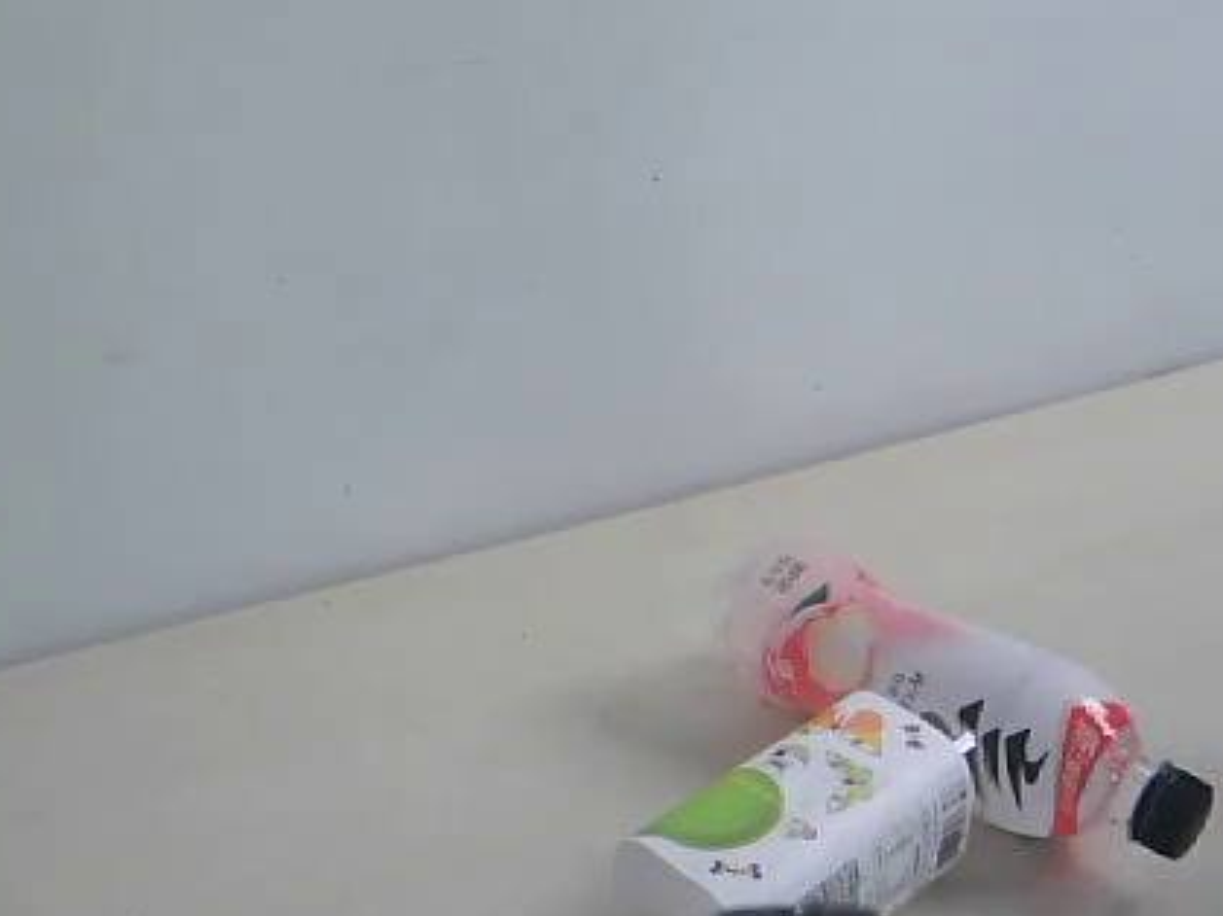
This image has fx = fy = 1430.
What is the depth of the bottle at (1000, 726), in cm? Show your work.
Actual size ≈ 19.9 cm
Opposite edges: (732, 592), (1202, 827)
Apparent size = √((1202 - 732)² + (827 - 592)²) = 525 px
Distance = focal length × actual size / apparent size = 1430 × 19.9 / 525 = 54.2 cm
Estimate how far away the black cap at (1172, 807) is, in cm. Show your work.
Actual size ≈ 2.9 cm
Opposite edges: (1152, 850), (1189, 774)
Apparent size = √((1189 - 1152)² + (850 - 774)²) = 85 px
Distance = focal length × actual size / apparent size = 1430 × 2.9 / 85 = 48.8 cm
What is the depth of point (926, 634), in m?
0.54
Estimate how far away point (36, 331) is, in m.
0.55
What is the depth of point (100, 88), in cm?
51.3
